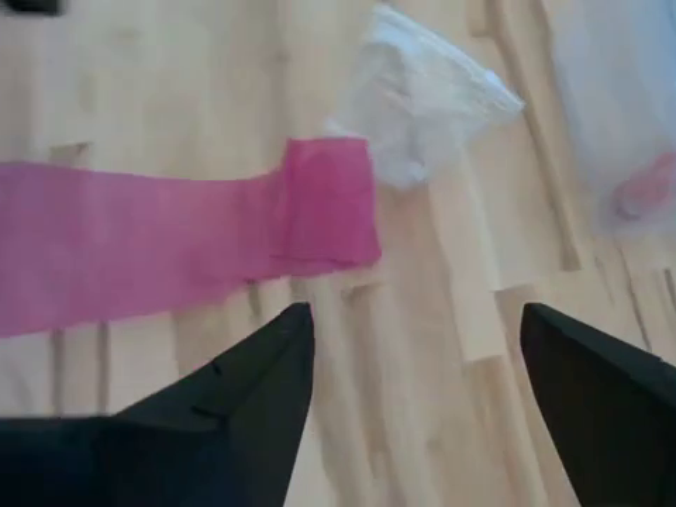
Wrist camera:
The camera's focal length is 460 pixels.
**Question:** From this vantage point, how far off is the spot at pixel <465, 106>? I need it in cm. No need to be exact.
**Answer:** About 41 cm.

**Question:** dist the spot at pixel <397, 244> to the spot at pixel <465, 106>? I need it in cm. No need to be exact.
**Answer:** About 15 cm.

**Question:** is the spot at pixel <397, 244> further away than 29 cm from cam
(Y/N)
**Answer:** Y.

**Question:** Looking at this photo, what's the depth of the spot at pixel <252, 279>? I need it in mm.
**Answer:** About 376 mm.

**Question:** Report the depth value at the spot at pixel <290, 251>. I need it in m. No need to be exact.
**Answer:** About 0.38 m.

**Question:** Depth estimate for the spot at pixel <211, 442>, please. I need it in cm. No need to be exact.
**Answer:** About 6 cm.

